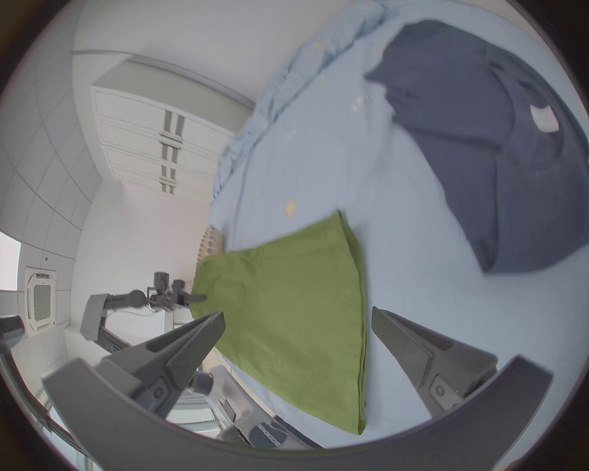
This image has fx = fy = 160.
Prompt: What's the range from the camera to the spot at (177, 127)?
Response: 103.2 cm

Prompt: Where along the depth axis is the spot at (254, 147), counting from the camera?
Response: 66.7 cm

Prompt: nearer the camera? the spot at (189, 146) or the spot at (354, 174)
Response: the spot at (354, 174)

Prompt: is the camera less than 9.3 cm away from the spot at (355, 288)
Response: no

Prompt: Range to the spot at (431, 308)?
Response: 11.0 cm

